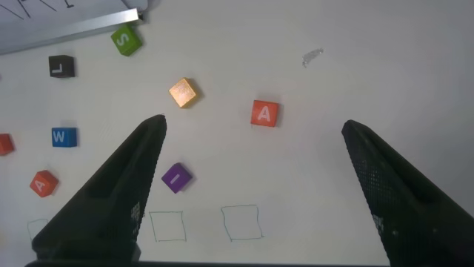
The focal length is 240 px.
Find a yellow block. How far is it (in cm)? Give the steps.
Position in the image: (181, 91)
Opposite edges: (176, 84), (190, 101)
Span in the image = √((190 − 176)² + (101 − 84)²) = 22 px
Physical span ≈ 2.9 cm
Depth = focal length × physical span ÷ span in the image = 240 × 2.9 ÷ 22 = 31.6 cm
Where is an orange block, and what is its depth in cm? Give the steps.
Position in the image: (265, 108)
Opposite edges: (252, 111), (277, 115)
Span in the image = √((277 − 252)² + (115 − 111)²) = 25 px
Physical span ≈ 3.0 cm
Depth = focal length × physical span ÷ span in the image = 240 × 3.0 ÷ 25 = 28.8 cm
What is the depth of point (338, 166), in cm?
30.0
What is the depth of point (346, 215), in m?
0.302
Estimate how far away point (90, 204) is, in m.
0.075
